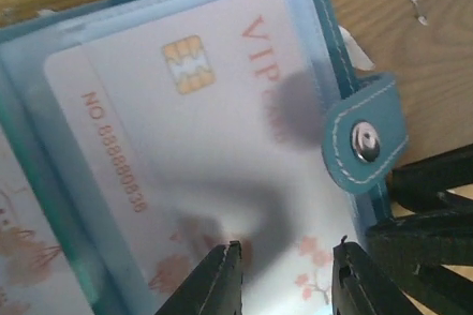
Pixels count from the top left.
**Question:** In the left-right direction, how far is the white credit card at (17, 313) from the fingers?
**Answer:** left 0.050 m

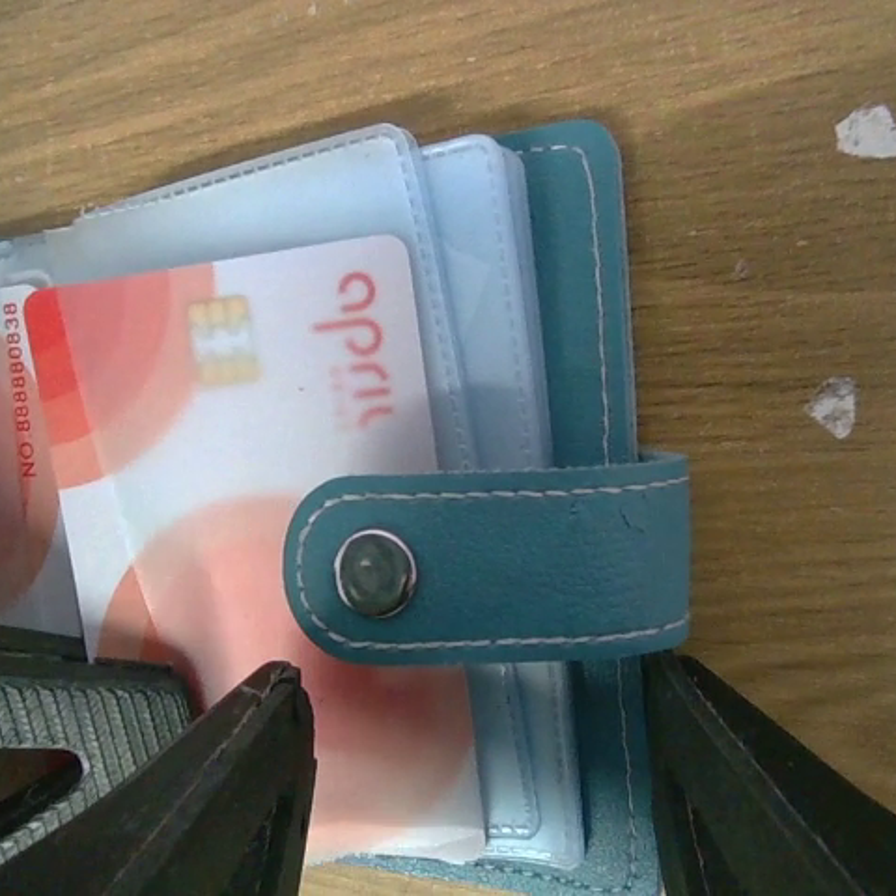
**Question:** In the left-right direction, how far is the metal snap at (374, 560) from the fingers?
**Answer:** left 0.011 m

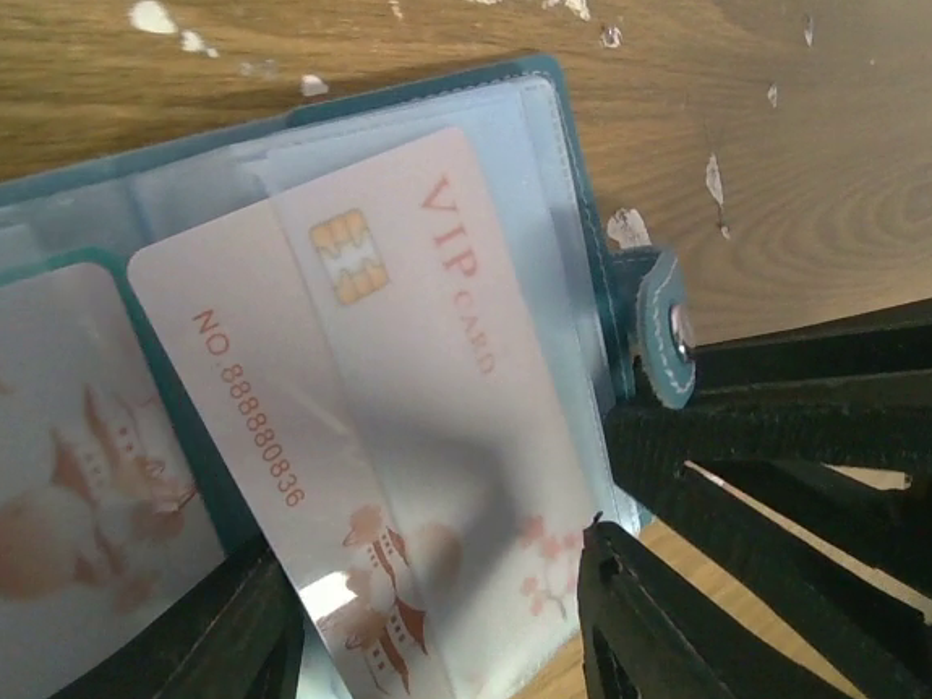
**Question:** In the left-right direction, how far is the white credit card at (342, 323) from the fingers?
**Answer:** left 0.013 m

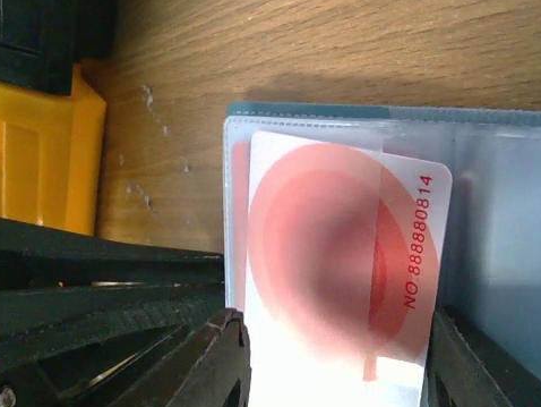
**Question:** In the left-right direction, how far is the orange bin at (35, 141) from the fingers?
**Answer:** left 0.128 m

